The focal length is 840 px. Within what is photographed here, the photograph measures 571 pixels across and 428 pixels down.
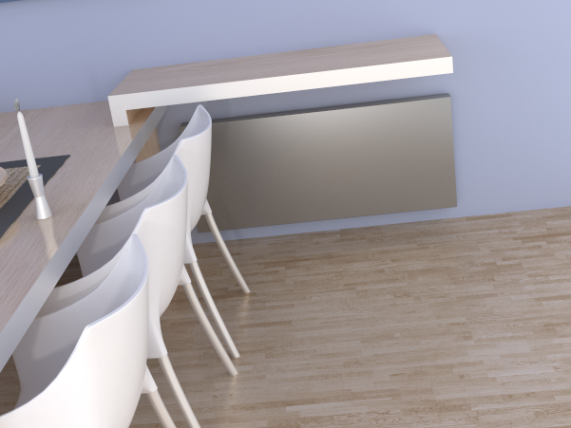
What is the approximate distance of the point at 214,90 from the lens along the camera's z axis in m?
3.16

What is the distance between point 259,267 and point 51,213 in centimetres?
132

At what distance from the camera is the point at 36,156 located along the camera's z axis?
2.98 meters

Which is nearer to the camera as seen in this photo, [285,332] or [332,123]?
[285,332]

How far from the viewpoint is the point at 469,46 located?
3.52m

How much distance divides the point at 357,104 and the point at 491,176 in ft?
2.27

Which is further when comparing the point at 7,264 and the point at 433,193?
the point at 433,193

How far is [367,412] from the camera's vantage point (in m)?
2.55

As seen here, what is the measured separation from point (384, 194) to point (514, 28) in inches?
34.7

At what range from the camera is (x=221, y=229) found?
379cm

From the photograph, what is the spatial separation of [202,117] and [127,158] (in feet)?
1.05

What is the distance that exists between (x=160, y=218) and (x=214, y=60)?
60.4 inches

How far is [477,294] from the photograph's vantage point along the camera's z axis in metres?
3.14

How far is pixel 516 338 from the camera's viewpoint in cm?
283

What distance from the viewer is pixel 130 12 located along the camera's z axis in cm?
351

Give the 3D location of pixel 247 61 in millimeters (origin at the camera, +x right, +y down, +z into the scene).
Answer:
(-157, -632, 3464)

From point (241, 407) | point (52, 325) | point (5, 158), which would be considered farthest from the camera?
point (5, 158)

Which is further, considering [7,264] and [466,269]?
[466,269]

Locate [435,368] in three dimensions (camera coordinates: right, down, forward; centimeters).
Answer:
(48, 50, 272)

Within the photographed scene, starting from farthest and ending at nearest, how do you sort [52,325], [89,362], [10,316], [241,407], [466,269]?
[466,269], [241,407], [52,325], [10,316], [89,362]

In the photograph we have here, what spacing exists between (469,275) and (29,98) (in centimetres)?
202

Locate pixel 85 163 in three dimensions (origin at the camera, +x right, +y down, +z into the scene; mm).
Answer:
(-673, -169, 2820)

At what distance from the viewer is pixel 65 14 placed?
3.52m
